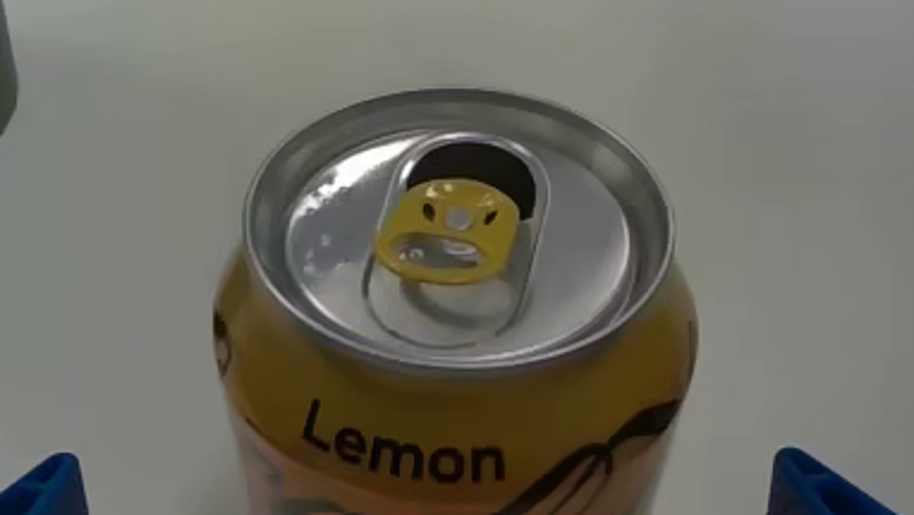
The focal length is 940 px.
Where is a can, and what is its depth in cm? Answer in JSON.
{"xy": [455, 394], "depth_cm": 10.5}
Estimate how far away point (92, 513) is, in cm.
22.5
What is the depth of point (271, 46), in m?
0.39
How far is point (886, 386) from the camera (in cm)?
26.1
